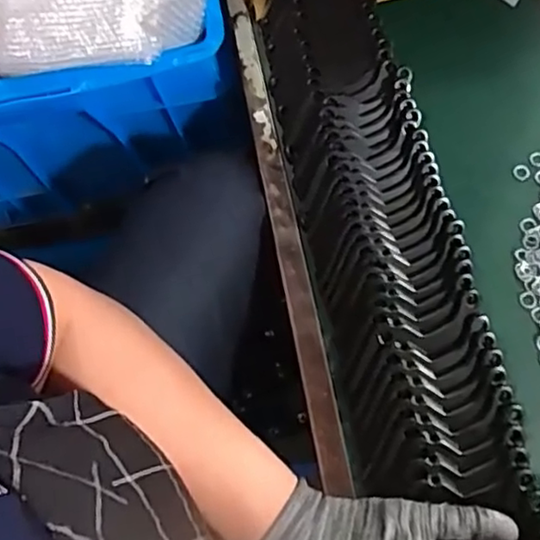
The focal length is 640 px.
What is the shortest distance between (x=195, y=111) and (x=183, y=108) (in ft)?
0.052

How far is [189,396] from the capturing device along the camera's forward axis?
432 mm

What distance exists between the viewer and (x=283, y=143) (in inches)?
20.88

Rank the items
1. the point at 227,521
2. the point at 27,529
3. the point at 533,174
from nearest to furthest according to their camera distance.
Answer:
the point at 27,529 → the point at 227,521 → the point at 533,174

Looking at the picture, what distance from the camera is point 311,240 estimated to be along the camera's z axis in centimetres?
51.0

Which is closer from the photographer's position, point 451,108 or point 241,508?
point 241,508

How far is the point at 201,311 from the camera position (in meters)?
0.514

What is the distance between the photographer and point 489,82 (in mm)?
545

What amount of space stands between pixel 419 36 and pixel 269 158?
0.186m

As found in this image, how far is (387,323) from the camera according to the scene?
0.460 meters

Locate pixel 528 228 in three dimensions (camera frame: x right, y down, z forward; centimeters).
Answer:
(20.3, -3.3, 49.8)

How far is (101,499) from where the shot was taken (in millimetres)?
286

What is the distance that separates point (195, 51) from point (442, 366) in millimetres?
337

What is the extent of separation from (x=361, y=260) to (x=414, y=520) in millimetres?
171

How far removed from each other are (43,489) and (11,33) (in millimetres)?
423

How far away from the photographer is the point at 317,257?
0.506 meters

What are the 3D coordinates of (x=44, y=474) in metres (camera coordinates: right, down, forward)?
(-0.092, 0.082, 0.273)

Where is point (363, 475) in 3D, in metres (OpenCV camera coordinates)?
(0.063, 0.135, 0.450)

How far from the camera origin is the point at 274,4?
572 millimetres

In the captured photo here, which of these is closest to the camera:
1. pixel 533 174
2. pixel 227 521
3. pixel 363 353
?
pixel 227 521

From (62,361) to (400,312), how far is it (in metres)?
0.231

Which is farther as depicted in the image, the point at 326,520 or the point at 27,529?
the point at 326,520
